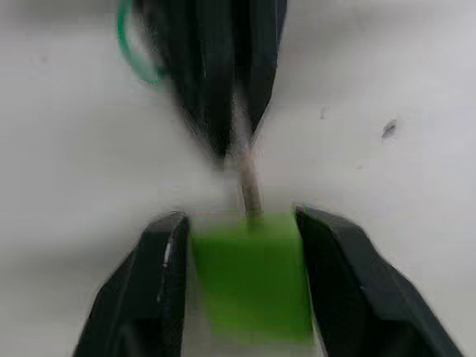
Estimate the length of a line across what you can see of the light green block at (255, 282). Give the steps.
Actual size ≈ 2.9 cm
Edge pixels: (199, 290), (306, 275)
Size in pixels = √((306 - 199)² + (290 - 275)²) = 108 px
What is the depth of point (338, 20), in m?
0.107
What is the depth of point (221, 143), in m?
0.087
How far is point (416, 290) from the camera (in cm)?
6.1
